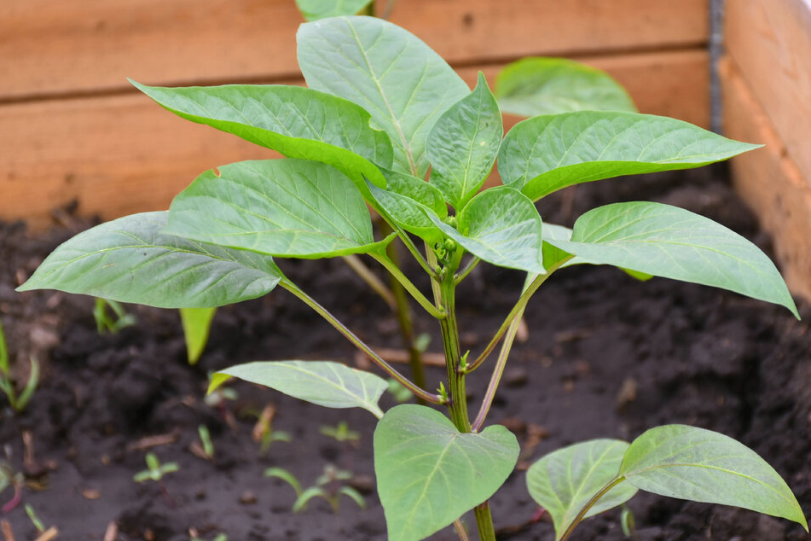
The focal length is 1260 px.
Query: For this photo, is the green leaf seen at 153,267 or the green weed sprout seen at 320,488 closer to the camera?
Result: The green leaf.
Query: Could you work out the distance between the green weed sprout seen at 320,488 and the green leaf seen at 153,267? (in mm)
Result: 215 mm.
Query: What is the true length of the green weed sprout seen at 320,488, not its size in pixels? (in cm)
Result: 5.1 cm.
